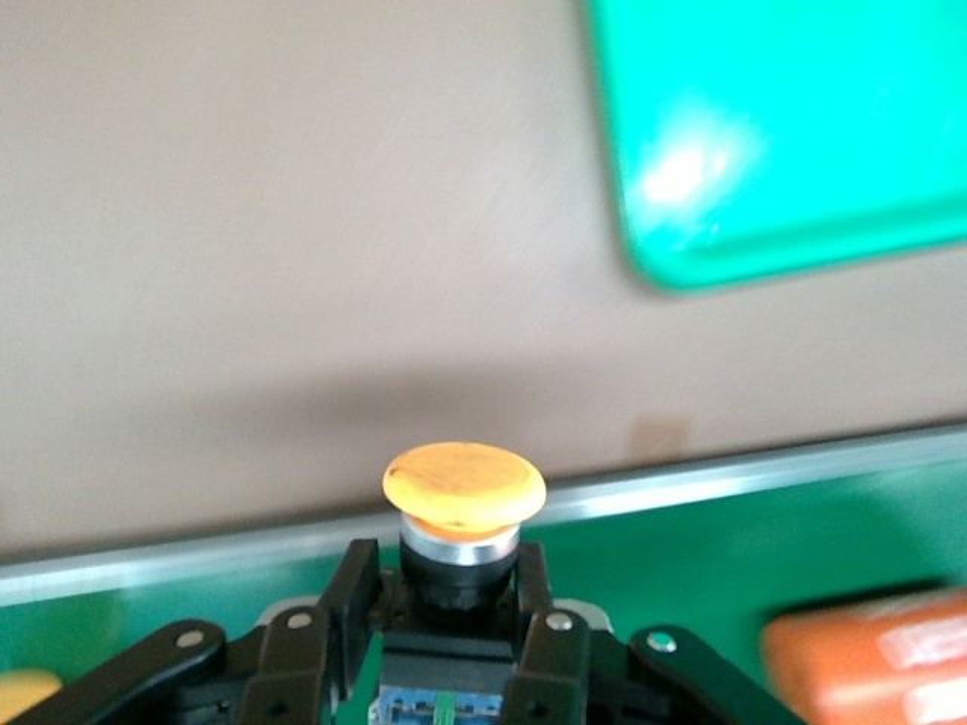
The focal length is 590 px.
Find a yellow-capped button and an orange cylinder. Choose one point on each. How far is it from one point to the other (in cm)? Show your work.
Yellow-capped button: pixel (461, 490), depth ≈ 13.2 cm
Orange cylinder: pixel (874, 663), depth ≈ 22.7 cm
Difference in the image plane ≈ 18.1 cm
Depth difference = 22.7 - 13.2 = 9.5 cm
Distance = sqrt(difference in the image plane^2 + depth difference^2) = sqrt(18.1^2 + 9.5^2) = 20.4 cm
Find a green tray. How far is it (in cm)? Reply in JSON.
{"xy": [787, 135], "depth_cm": 27.0}
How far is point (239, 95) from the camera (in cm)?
26.6
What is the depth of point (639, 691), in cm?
10.3
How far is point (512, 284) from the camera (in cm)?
27.7
